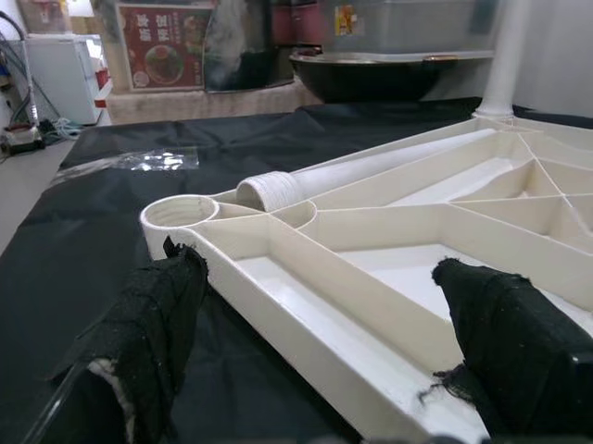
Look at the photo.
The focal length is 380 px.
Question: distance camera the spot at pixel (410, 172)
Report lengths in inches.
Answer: The camera sees the spot at pixel (410, 172) at a depth of 12.7 in.

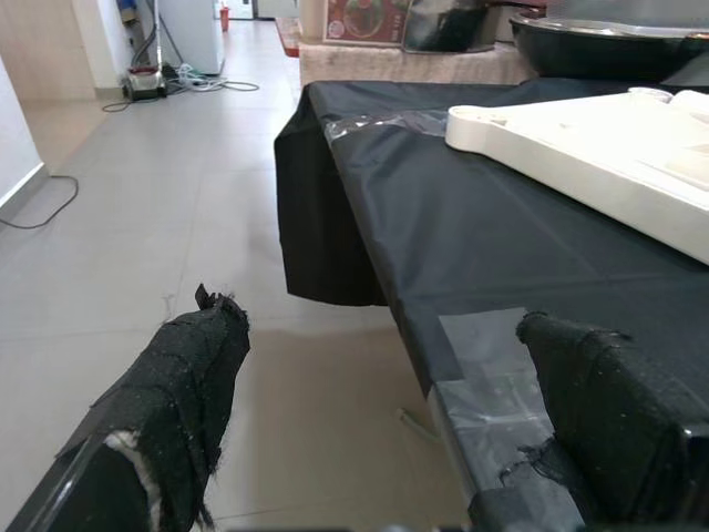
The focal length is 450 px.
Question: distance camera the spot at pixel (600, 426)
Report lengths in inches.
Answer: The camera sees the spot at pixel (600, 426) at a depth of 2.9 in.

